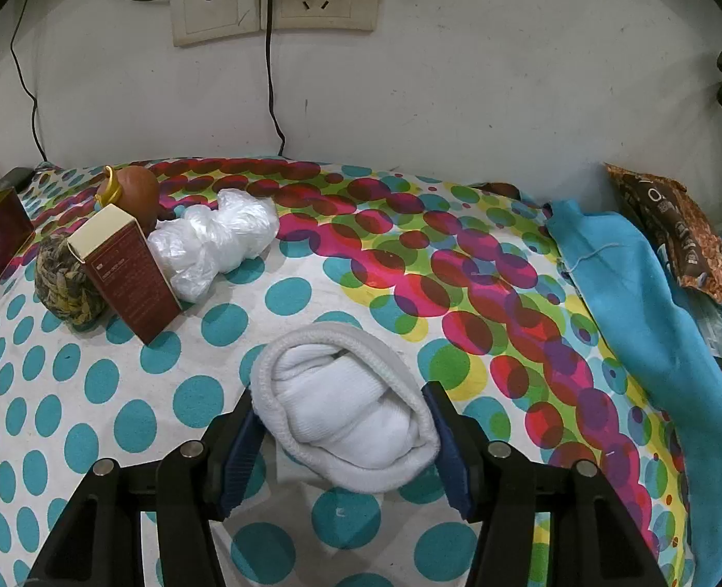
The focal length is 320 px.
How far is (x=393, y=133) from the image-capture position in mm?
232

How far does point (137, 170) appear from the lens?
0.139m

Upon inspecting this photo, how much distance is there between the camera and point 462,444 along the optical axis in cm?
7.9

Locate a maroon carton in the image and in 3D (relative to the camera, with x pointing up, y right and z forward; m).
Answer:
(131, 276), at (0.008, -0.095, 0.108)

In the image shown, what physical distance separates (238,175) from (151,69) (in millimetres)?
151

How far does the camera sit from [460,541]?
0.287 feet

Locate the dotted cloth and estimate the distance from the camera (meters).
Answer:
(294, 550), 0.083 meters

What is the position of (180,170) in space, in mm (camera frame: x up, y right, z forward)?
(115, -163, 244)

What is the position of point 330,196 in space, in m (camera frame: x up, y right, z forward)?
(0.068, -0.021, 0.218)

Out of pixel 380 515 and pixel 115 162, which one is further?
pixel 115 162

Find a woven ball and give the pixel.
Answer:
(64, 286)

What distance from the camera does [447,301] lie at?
16.3cm

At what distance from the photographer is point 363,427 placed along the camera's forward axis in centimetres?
9.6

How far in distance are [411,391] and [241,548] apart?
8.5 centimetres

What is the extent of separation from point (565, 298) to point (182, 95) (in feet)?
1.131

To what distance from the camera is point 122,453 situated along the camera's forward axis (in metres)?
0.094

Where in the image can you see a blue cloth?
[656, 317]

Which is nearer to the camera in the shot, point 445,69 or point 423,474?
point 423,474

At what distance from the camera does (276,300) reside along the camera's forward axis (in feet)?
0.508

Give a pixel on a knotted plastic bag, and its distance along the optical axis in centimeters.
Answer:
(216, 239), 14.1 centimeters

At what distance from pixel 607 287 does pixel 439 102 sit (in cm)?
17.6

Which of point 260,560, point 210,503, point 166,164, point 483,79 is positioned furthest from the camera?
point 166,164
